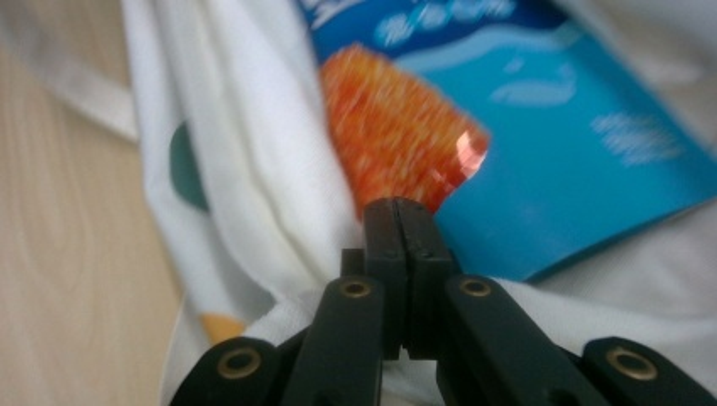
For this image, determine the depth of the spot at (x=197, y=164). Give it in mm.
It's 118 mm away.
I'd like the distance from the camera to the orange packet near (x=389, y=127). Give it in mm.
Looks like 120 mm.
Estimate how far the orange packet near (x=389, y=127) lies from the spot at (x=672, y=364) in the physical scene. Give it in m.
Straight line: 0.089 m.
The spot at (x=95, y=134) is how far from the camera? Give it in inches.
8.3 in or so.
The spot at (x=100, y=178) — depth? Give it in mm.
Maybe 202 mm.
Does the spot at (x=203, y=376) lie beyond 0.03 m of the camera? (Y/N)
Y
